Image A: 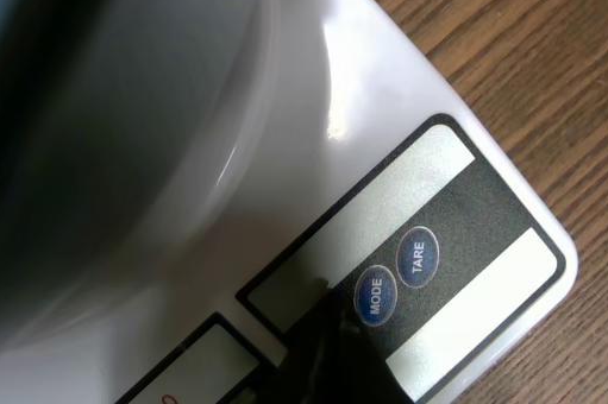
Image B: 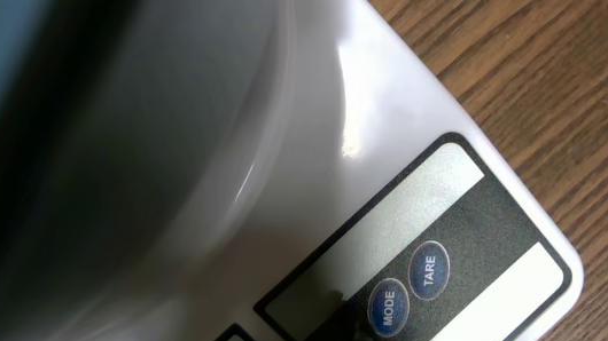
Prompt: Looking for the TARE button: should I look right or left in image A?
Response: right

